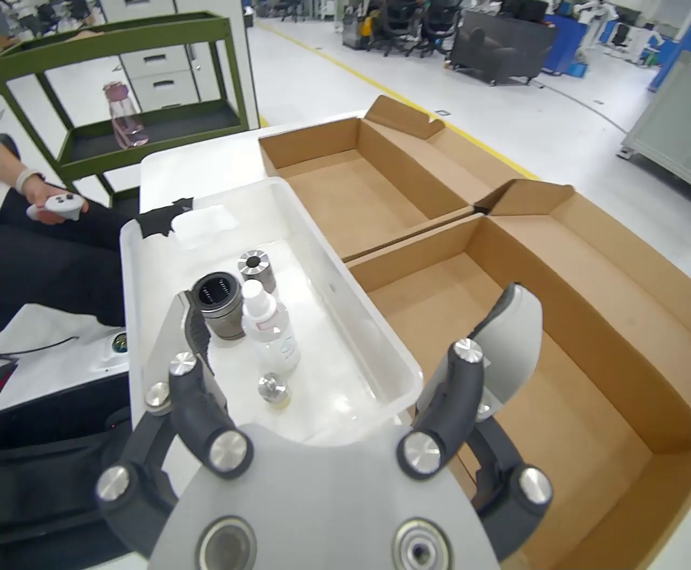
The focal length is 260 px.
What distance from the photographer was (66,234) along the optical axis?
0.54m

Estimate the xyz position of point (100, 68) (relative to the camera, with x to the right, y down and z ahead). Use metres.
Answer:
(-2.803, -2.417, 2.764)

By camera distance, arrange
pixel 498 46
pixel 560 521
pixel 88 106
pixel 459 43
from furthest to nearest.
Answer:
pixel 459 43 > pixel 498 46 > pixel 88 106 > pixel 560 521

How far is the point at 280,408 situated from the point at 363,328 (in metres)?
0.12

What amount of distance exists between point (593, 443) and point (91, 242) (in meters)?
0.93

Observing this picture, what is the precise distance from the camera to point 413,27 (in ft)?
10.04

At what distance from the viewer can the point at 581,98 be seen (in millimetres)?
2497

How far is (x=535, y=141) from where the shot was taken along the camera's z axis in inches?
72.55

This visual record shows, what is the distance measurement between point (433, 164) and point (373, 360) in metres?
0.36

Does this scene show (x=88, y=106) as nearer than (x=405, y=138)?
No

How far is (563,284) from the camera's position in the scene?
272 millimetres

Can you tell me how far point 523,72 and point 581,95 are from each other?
0.74 metres

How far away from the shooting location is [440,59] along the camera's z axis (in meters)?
3.16

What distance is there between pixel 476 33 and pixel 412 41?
1159 mm

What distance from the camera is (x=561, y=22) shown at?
252.4 cm

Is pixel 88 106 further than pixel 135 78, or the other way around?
pixel 88 106

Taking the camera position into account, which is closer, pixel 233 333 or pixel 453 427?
pixel 453 427

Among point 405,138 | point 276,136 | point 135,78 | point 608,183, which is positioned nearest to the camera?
point 276,136

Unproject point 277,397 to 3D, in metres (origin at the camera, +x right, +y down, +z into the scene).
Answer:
(-0.057, 0.115, 0.237)

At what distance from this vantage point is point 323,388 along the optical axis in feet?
0.90

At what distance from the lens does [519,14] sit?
2.20 m

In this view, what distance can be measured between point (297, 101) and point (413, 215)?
227.3 cm

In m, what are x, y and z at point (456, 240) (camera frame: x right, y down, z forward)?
(0.161, -0.044, 0.350)
